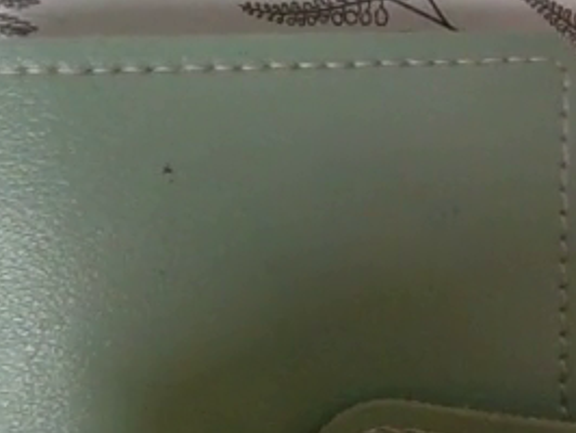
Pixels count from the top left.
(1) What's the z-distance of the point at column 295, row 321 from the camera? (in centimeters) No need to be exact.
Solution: 9 cm
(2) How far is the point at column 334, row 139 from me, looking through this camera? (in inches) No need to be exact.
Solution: 3 in
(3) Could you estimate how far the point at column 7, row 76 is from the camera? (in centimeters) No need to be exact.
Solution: 9 cm
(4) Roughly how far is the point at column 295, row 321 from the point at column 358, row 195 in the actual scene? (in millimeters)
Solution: 15 mm
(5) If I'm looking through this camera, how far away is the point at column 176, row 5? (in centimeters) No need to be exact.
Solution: 10 cm
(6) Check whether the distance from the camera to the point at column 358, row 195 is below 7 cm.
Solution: No
